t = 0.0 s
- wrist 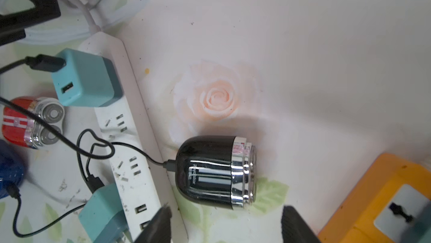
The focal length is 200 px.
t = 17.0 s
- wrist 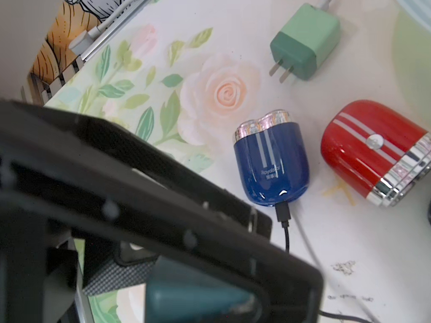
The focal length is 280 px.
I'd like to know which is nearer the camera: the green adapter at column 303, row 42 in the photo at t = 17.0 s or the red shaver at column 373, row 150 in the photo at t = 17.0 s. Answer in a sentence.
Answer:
Checking the green adapter at column 303, row 42 in the photo at t = 17.0 s against the red shaver at column 373, row 150 in the photo at t = 17.0 s, the one with less depth is the red shaver.
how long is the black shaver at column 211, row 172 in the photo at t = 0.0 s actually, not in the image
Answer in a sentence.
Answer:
The longest side of the black shaver at column 211, row 172 in the photo at t = 0.0 s is approximately 0.075 m.
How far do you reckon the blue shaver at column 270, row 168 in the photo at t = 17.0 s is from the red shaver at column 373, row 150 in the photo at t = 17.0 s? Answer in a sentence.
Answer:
The distance of the blue shaver at column 270, row 168 in the photo at t = 17.0 s from the red shaver at column 373, row 150 in the photo at t = 17.0 s is about 0.071 m.
